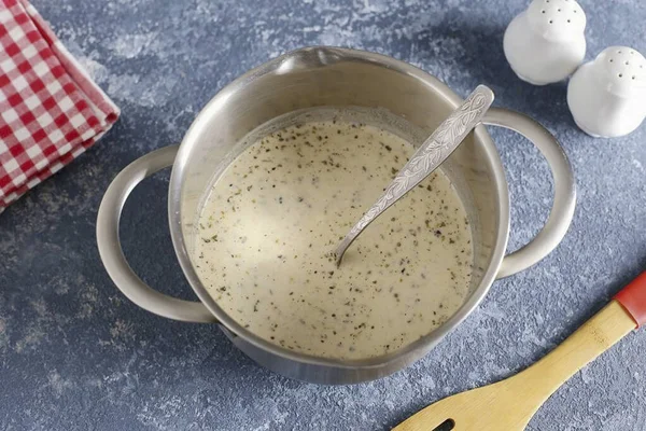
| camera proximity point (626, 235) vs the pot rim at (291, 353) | the pot rim at (291, 353) |
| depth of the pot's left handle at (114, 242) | 28 in |
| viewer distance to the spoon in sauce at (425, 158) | 29 in |
